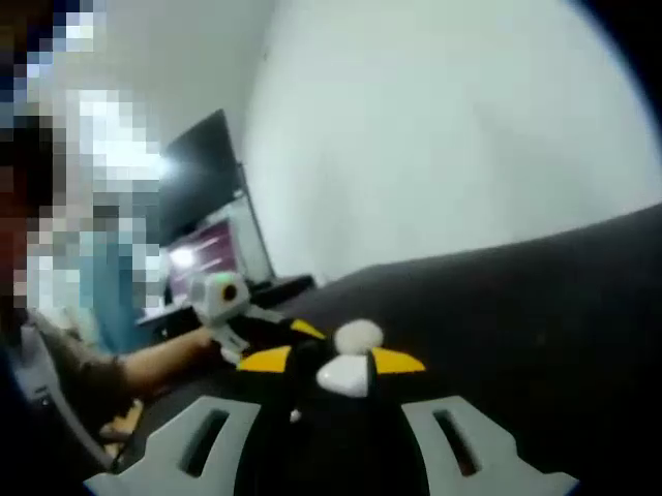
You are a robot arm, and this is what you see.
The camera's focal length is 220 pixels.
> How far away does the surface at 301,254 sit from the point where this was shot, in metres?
1.341 m
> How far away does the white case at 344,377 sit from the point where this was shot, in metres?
0.148 m
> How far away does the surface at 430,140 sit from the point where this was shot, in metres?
0.449 m
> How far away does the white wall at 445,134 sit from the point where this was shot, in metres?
0.410 m
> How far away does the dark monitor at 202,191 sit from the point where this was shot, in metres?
0.642 m
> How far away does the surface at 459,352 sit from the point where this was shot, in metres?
0.140 m
